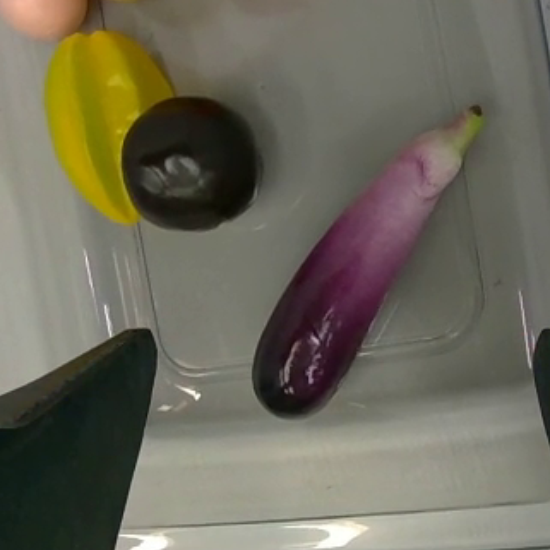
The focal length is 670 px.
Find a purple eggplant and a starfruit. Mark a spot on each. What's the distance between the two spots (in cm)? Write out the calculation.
Purple eggplant: at (317, 326), depth ~ 30.4 cm
Starfruit: at (105, 79), depth ~ 32.4 cm
Difference across the image ~ 15.7 cm
Depth difference = 32.4 - 30.4 = 2.0 cm
Total distance = sqrt(difference across the image**2 + depth difference**2) = sqrt(15.7**2 + 2.0**2) = 15.8 cm
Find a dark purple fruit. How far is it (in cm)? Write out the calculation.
Position in the image: (189, 148)
Edge pixels: (122, 163), (259, 163)
Apparent span = 259 - 122 = 137 px
Real span ~ 6.2 cm
Distance from the camera = focal length * real span / apparent span = 670 * 6.2 / 137 = 30.3 cm
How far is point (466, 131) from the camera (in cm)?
30.7
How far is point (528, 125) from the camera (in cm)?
31.8
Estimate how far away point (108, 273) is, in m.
0.39
